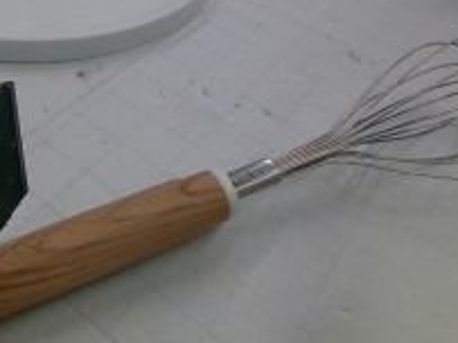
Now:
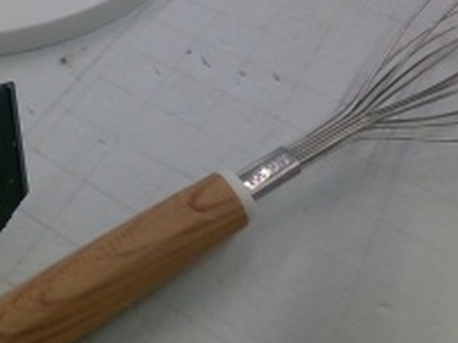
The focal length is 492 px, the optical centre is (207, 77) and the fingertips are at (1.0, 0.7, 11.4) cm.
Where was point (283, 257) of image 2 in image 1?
[258, 255]
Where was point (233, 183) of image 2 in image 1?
[221, 178]
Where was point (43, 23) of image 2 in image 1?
[68, 40]
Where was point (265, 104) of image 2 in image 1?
[254, 132]
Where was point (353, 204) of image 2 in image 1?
[325, 222]
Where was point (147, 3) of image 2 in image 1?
[160, 40]
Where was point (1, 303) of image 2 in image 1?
[0, 248]
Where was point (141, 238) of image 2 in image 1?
[134, 209]
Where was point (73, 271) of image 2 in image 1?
[69, 229]
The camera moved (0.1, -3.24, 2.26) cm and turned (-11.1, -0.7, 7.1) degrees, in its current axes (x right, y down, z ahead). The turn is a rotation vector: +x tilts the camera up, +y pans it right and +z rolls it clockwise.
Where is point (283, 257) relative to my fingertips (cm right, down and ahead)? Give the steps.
Match in image 1: (258, 255)
Lens distortion: small
Corrected for the turn = (258, 255) rotated by (11.1, 0.7, -7.1) degrees = (276, 146)
Disparity in y = 146 - 257 = -111 px
Pixels from centre = 146 - 77 = 69 px
Depth = (focal length × move down - pixels from centre × move ahead) / disparity = (492 × (-3.24) - 69 × 2.26) / (-111) = (-1594.08 - 155.94) / (-111) = -1750.02 / (-111) = 15.8 cm
Right of the camera = (x - centre x) × depth / focal length = (283 - 207) × 15.8 / 492 = 2.4 cm
Down from the camera = (y - centre y) × depth / focal length = (257 - 77) × 15.8 / 492 = 5.8 cm
From the fingertips = (right, down, depth) - fingertips = (2.4, 5.8, 15.8) - (1.0, 0.7, 11.4) = (1.4, 5.1, 4.4) cm
Between the fingers? no
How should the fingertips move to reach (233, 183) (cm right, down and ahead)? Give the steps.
Match in image 1: (221, 178)
Lens distortion: small
Corrected for the turn = (221, 178) rotated by (11.1, 0.7, -7.1) degrees = (233, 79)
Disparity in y = 79 - 183 = -104 px
Pixels from centre = 79 - 77 = 2 px
Depth = (focal length × move down - pixels from centre × move ahead) / disparity = (492 × (-3.24) - 2 × 2.26) / (-104) = (-1594.08 - 4.52) / (-104) = -1598.6 / (-104) = 15.4 cm
Right of the camera = (x - centre x) × depth / focal length = (233 - 207) × 15.4 / 492 = 0.8 cm
Down from the camera = (y - centre y) × depth / focal length = (183 - 77) × 15.4 / 492 = 3.3 cm
From the fingertips = (right, down, depth) - fingertips = (0.8, 3.3, 15.4) - (1.0, 0.7, 11.4) = (-0.2, 2.6, 4.0) cm
Between the fingers? no
